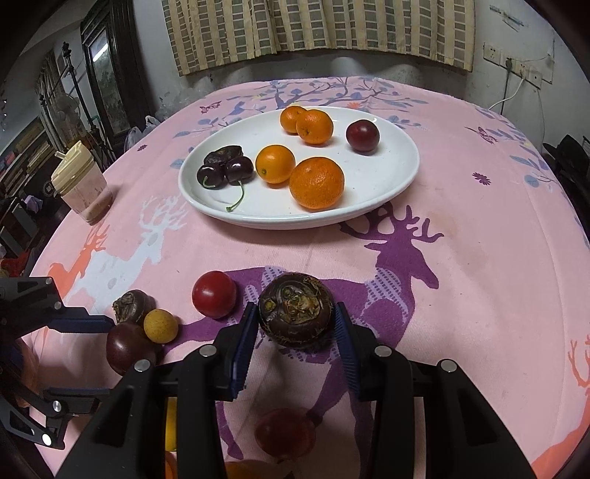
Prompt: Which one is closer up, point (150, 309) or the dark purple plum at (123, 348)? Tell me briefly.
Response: Closer: the dark purple plum at (123, 348)

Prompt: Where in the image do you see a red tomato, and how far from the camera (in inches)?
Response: (214, 299), 5 inches

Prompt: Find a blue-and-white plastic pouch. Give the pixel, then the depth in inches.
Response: This photo doesn't show any blue-and-white plastic pouch.

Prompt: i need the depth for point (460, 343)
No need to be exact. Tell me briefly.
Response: Looks like 4 inches.

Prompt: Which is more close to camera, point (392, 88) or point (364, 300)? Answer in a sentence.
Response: The nearer one is point (364, 300).

